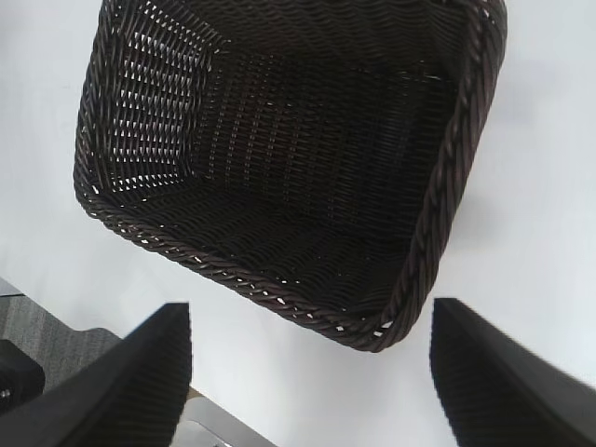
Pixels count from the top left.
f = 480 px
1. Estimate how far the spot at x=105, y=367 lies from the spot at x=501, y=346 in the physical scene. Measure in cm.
About 7.4 cm apart.
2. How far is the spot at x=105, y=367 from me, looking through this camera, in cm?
The camera is 8.7 cm from the spot at x=105, y=367.
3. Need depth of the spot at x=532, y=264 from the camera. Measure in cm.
That's 30.1 cm.
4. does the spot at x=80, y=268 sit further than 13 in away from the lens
yes
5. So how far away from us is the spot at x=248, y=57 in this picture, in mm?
Depth: 407 mm.
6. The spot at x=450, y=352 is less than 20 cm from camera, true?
yes
